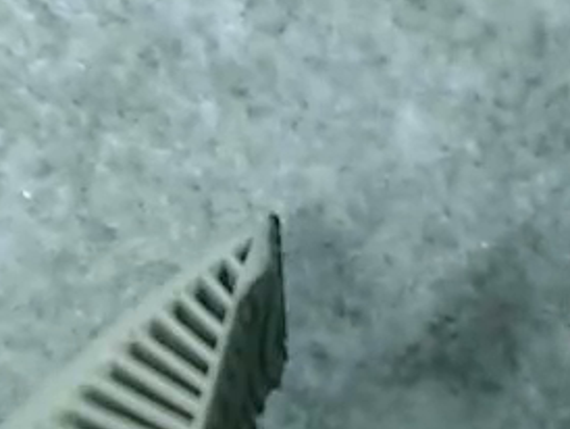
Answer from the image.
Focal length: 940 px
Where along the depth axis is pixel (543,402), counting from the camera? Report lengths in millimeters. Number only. 116
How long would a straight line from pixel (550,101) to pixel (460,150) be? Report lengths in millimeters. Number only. 12
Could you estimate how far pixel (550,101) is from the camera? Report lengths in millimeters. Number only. 104
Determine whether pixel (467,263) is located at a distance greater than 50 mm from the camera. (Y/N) Y
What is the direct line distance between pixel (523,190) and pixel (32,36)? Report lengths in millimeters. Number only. 56
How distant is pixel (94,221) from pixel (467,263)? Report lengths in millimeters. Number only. 42
